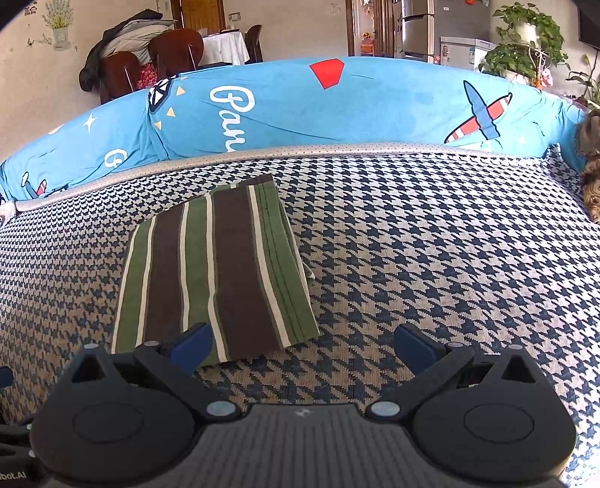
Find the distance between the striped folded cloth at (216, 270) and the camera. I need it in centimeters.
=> 23.6
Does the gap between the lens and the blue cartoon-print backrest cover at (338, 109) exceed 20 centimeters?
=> Yes.
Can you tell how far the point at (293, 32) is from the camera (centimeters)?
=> 292.0
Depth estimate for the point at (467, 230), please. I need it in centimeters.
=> 28.9
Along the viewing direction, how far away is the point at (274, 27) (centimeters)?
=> 286.9
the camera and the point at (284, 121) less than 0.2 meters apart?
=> No.
